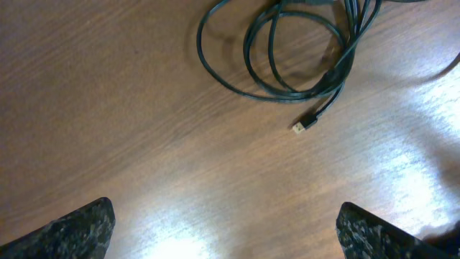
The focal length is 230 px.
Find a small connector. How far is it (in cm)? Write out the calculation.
Pixel: (307, 121)
Edges: (294, 130), (314, 115)
Apparent size = sqrt((314 - 294)^2 + (130 - 115)^2) = 25 px
True size ≈ 3.3 cm
Depth = focal length * true size / apparent size = 230 * 3.3 / 25 = 30.4 cm
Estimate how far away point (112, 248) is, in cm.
39.9
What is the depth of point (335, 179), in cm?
33.3
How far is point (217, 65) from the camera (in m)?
0.302
